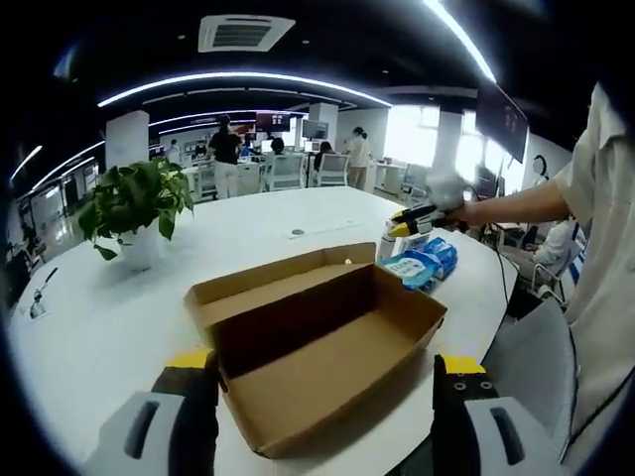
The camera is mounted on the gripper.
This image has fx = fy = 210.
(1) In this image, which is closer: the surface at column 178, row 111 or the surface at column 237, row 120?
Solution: the surface at column 178, row 111
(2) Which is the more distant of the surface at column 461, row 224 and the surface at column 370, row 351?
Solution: the surface at column 461, row 224
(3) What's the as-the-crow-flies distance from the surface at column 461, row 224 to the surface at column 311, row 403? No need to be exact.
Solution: 0.44 m
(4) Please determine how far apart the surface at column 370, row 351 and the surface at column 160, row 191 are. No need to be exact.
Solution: 0.58 m
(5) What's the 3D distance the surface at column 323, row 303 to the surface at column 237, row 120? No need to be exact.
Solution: 6.87 m
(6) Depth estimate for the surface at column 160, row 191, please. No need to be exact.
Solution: 0.37 m
